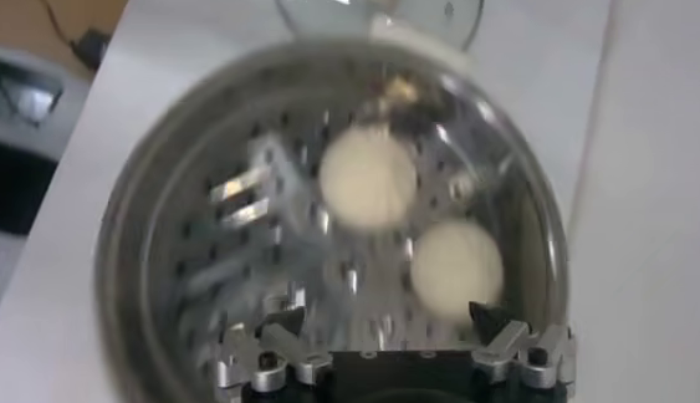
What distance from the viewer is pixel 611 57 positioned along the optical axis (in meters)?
0.566

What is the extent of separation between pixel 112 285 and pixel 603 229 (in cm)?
53.6

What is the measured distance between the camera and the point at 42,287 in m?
0.411

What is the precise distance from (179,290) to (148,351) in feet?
0.141

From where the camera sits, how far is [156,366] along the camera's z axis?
0.867ft

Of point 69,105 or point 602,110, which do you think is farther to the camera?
point 69,105

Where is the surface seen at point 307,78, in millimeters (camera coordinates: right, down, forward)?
(-30, -89, 305)

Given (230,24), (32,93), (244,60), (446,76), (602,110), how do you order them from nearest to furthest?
(244,60) → (446,76) → (230,24) → (602,110) → (32,93)

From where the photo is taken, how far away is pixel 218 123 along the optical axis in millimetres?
300

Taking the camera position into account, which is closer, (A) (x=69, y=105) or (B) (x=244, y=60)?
(B) (x=244, y=60)

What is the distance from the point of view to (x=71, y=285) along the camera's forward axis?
1.364 ft

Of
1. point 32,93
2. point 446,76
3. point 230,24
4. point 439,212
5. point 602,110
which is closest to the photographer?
point 446,76

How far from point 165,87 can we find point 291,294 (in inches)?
11.57

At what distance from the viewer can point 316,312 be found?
311 millimetres

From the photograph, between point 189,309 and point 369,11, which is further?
point 369,11

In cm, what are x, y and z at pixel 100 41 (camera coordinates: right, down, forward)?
(-67.3, -43.0, 115.7)

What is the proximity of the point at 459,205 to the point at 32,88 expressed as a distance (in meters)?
1.022

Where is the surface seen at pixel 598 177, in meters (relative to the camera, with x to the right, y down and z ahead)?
(0.328, -0.032, 0.526)

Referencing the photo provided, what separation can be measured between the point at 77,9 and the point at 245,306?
1235 mm

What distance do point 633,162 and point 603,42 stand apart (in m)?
0.177

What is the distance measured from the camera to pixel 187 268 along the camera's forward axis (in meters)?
0.291

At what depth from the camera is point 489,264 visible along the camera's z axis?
30.1 centimetres

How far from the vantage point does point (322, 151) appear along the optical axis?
32.5cm
